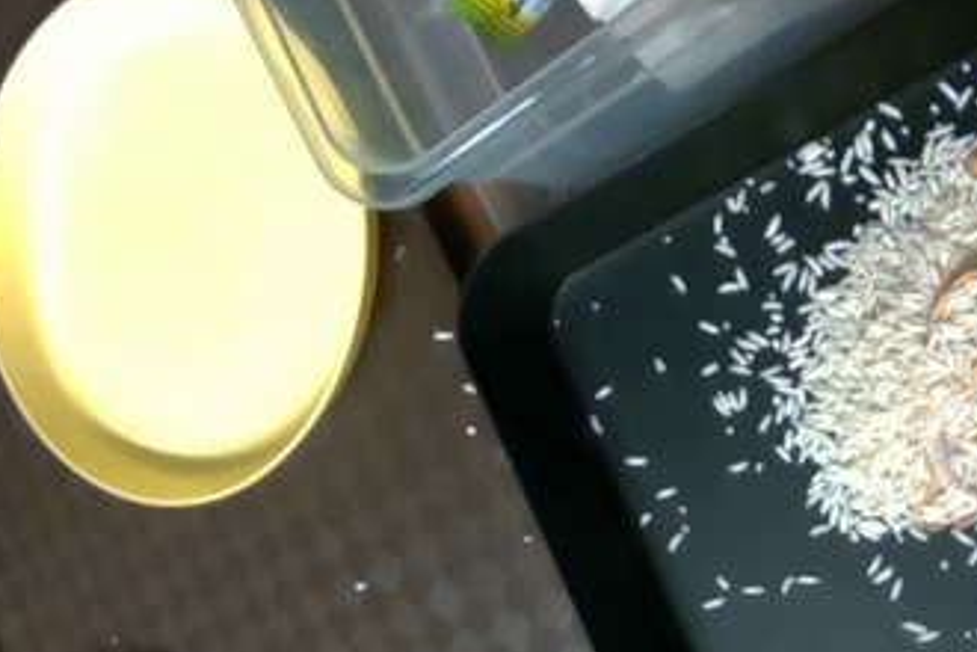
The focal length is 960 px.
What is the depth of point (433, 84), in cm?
29.4
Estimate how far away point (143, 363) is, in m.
0.363
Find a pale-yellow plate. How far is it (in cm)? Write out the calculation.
Location: (176, 253)
Edges: (27, 46), (283, 455)
Size in the image = √((283 - 27)² + (455 - 46)²) = 483 px
True size ≈ 17.8 cm
Depth = focal length · true size / size in the image = 960 · 17.8 / 483 = 35.4 cm
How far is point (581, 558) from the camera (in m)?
0.281
